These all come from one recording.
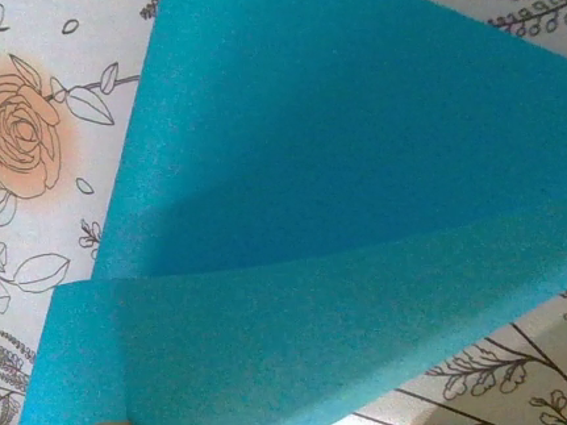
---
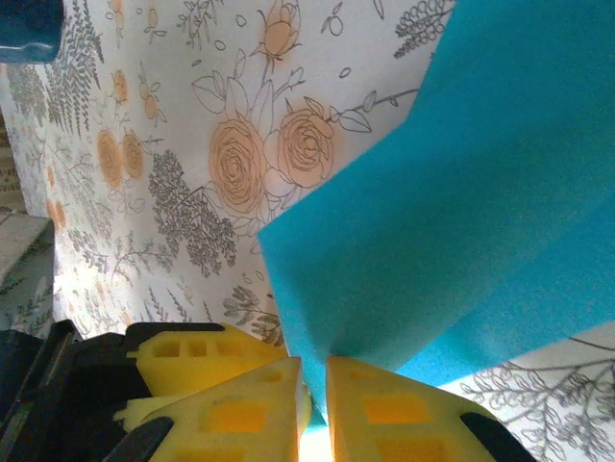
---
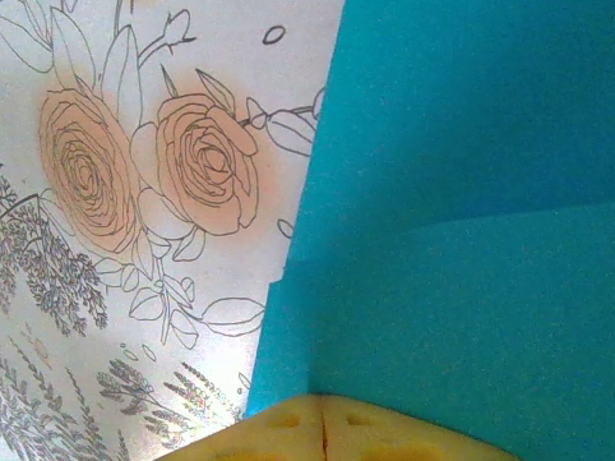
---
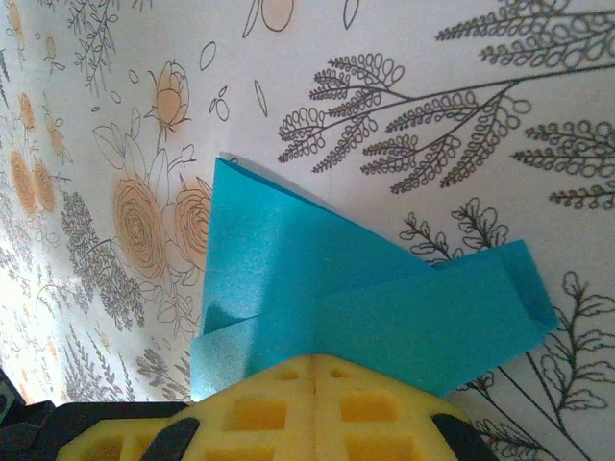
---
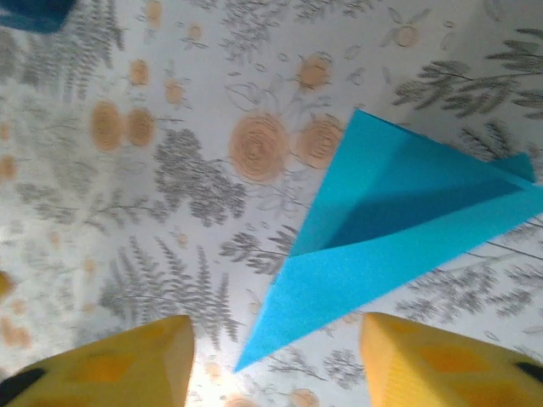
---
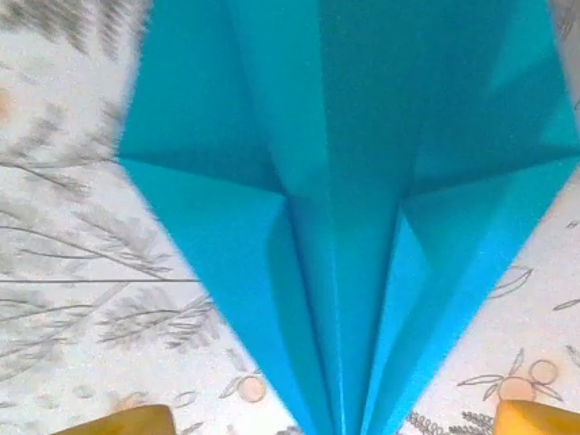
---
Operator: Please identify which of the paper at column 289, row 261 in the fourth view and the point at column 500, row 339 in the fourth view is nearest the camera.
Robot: the point at column 500, row 339 in the fourth view
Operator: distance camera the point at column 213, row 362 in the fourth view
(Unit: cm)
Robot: 12.3 cm
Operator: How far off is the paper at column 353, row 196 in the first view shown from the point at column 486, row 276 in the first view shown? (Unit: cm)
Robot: 2.1 cm
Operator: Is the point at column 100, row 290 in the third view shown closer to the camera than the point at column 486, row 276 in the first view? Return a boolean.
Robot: false
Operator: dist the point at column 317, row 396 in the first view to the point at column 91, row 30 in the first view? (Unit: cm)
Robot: 7.6 cm
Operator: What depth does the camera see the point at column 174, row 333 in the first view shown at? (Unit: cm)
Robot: 9.0 cm
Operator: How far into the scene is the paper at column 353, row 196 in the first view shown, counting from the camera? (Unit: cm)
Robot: 7.5 cm
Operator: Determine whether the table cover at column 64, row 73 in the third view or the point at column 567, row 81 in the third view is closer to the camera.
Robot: the point at column 567, row 81 in the third view
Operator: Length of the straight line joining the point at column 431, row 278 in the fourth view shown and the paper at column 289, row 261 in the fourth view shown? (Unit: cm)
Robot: 3.4 cm
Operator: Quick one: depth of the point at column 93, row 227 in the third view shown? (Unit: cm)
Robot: 12.2 cm
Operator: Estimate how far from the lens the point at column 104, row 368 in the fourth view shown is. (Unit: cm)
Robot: 20.9 cm
